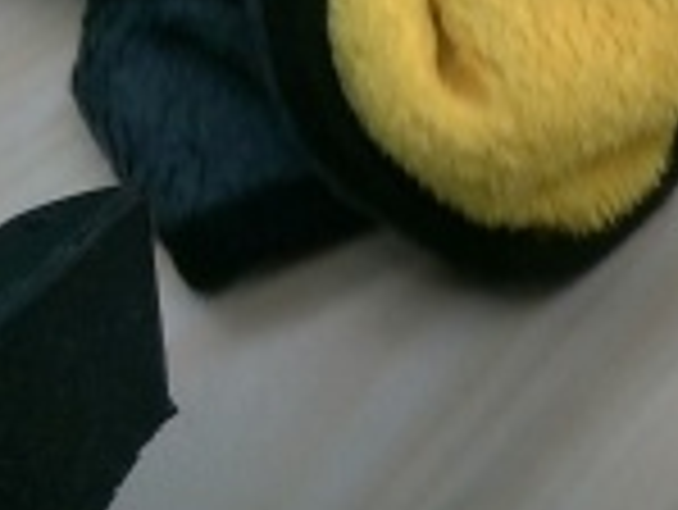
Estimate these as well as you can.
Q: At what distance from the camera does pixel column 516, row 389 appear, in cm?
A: approx. 14.1 centimeters
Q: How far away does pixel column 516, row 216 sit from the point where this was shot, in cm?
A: approx. 13.3 centimeters
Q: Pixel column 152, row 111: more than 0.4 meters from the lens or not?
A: no
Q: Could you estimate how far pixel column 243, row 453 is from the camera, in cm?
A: approx. 14.3 centimeters
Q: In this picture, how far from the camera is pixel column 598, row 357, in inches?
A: approx. 5.5 inches
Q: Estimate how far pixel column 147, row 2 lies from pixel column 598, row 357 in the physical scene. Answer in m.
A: approx. 0.093 meters
